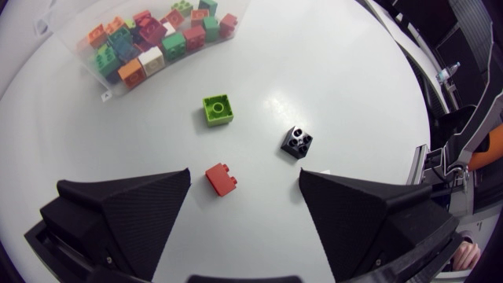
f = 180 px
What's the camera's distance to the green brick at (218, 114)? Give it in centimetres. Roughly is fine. 21 cm
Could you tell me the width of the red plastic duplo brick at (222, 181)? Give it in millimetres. 20 mm
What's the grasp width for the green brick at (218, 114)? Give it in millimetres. 32 mm
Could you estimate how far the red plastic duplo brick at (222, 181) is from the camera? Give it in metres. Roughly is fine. 0.18 m
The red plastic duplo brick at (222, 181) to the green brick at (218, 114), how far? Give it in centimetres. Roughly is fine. 8 cm
